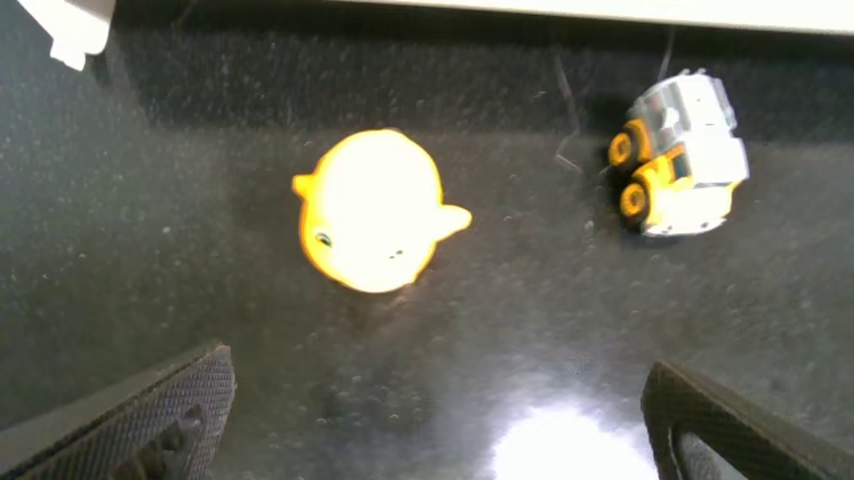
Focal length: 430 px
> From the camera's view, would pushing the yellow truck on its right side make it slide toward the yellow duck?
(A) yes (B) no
A
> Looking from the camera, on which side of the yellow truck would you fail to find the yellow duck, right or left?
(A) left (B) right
B
